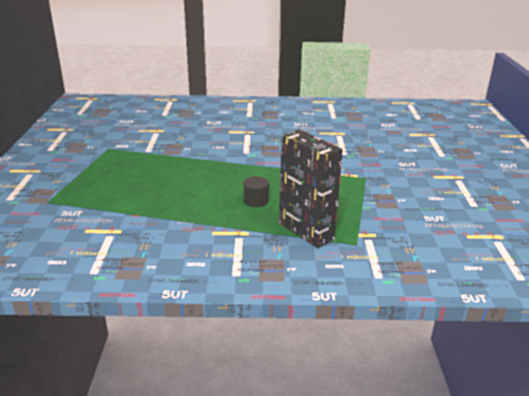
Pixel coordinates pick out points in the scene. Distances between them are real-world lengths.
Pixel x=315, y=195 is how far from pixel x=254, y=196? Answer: 16.2 cm.
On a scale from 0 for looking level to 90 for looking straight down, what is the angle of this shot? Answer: 30°.
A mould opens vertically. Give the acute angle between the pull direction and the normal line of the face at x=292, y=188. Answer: 90°.
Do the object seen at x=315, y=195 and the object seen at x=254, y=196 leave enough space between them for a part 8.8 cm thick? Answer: Nope.
